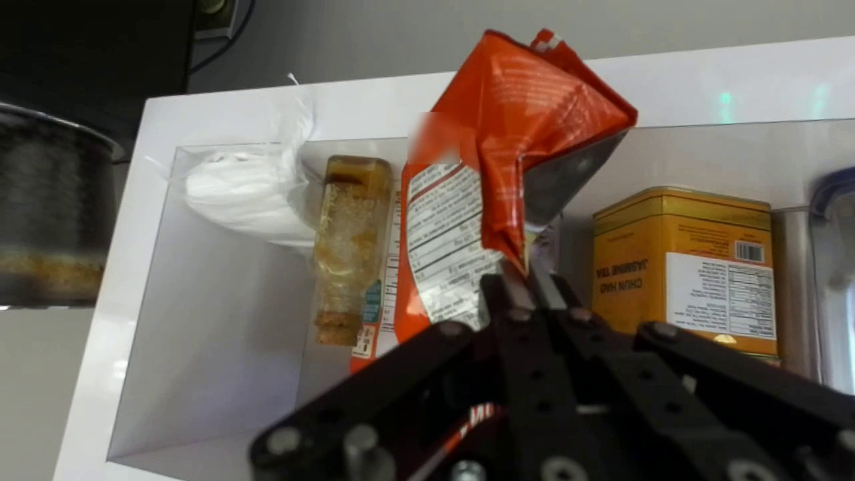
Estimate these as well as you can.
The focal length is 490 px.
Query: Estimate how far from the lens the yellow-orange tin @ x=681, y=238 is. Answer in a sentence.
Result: In this image, the depth of the yellow-orange tin @ x=681, y=238 is roughly 30.6 centimetres.
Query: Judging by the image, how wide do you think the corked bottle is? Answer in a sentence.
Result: To grasp the corked bottle, the gripper must open about 4.3 centimetres.
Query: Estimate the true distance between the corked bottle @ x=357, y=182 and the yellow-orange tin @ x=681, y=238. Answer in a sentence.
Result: As the crow flies, the corked bottle @ x=357, y=182 to the yellow-orange tin @ x=681, y=238 is 20.7 centimetres.
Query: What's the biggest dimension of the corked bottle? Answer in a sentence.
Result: Measured end to end, the corked bottle is approximately 11.9 centimetres.
